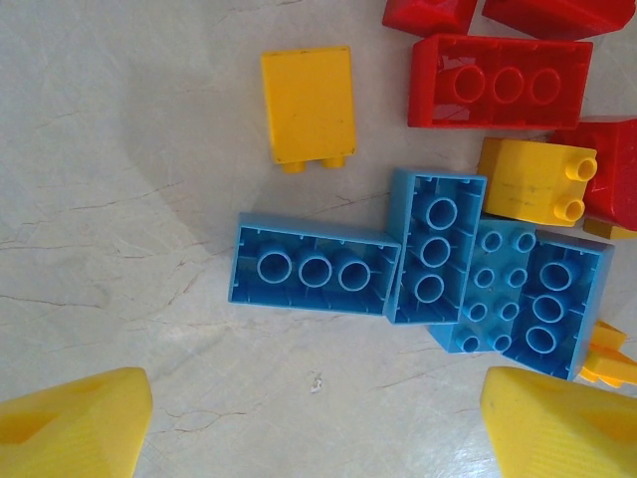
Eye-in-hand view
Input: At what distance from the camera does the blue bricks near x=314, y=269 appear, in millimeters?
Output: I'd say 155 millimeters.
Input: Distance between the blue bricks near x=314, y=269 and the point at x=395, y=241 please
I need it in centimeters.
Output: ~3.4 centimeters
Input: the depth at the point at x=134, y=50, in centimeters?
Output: About 13.8 centimeters.
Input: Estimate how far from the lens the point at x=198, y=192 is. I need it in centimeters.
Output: 15.7 centimeters.
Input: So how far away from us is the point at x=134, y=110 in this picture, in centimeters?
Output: Close to 14.4 centimeters.
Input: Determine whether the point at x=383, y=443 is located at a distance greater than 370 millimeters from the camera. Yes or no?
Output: No
